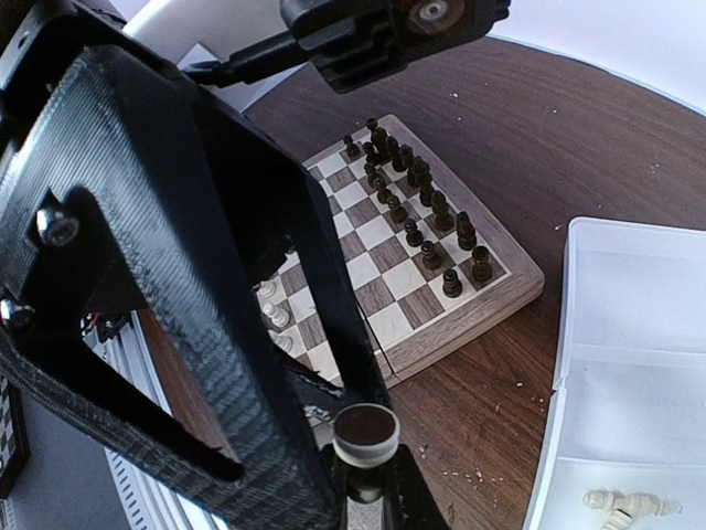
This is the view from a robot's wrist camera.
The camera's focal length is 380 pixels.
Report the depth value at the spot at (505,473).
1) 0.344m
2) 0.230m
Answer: 2
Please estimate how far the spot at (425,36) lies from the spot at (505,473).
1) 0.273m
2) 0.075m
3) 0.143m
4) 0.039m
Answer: 1
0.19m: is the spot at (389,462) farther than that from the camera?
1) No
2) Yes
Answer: 1
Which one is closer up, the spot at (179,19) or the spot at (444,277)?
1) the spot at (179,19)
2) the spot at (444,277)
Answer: 1
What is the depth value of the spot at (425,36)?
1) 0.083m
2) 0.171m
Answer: 1
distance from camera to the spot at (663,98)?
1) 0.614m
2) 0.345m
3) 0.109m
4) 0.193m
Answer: 2
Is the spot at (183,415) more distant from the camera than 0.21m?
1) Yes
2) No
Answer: 1
